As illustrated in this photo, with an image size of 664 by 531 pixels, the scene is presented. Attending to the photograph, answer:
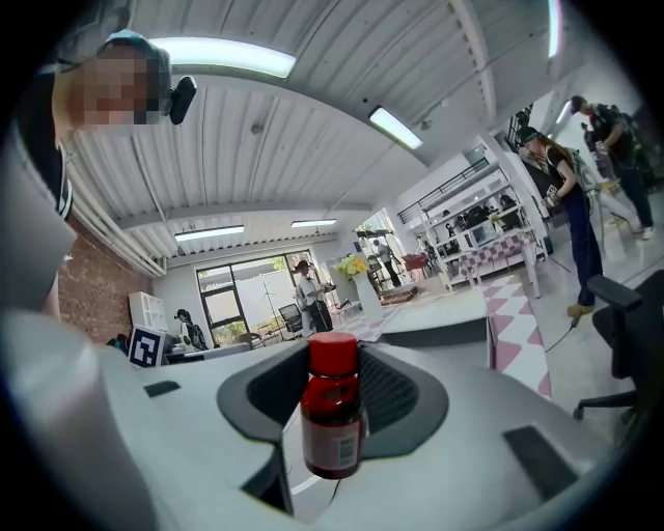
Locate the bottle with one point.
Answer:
[333, 420]

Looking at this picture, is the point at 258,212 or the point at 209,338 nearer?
the point at 258,212

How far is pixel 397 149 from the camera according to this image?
2.392 m

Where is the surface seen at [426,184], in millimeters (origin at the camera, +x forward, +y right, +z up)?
(7030, 4967, 4092)

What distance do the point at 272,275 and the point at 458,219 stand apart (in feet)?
19.367

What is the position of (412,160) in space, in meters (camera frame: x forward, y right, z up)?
(2.843, 1.736, 2.211)

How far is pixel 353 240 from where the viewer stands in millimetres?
5375

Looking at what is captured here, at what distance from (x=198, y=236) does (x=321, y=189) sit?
8.187 feet

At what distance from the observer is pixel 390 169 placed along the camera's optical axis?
305.2 centimetres

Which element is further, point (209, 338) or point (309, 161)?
point (209, 338)

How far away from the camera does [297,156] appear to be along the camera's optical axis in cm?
204.1

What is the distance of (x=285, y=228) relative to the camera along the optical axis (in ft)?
13.611

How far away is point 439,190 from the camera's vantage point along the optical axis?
22.143 ft

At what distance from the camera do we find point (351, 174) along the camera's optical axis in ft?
9.568

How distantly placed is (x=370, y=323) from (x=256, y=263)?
4483 mm

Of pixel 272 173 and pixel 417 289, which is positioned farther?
pixel 417 289

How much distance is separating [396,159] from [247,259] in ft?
15.134

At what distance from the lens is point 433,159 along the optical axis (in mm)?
2957
